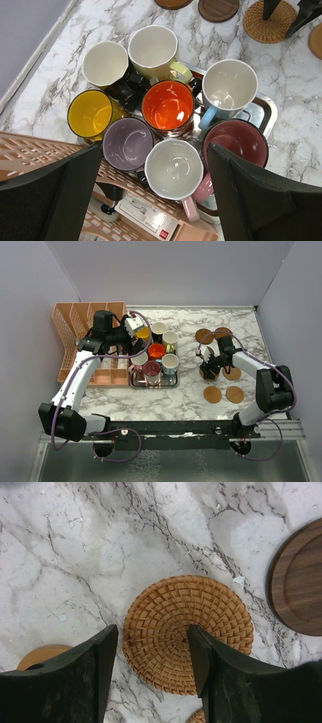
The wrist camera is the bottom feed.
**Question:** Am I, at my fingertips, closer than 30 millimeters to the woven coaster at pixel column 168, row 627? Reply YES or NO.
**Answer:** YES

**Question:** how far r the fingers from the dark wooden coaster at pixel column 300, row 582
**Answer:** 114 millimeters

